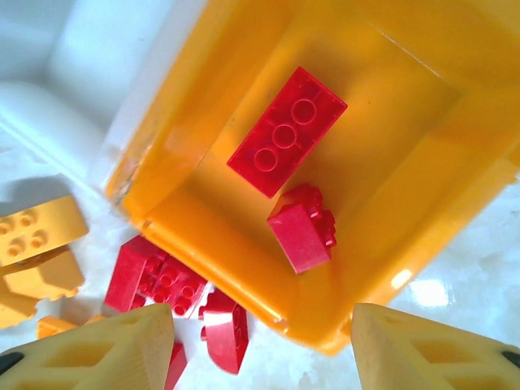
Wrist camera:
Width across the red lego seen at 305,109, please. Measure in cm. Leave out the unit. 3.1
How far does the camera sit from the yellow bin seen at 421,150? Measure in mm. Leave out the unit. 171
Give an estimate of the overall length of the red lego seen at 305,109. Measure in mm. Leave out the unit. 63
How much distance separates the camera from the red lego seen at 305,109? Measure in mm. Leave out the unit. 163
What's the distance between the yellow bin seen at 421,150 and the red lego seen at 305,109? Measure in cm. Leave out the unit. 6.7
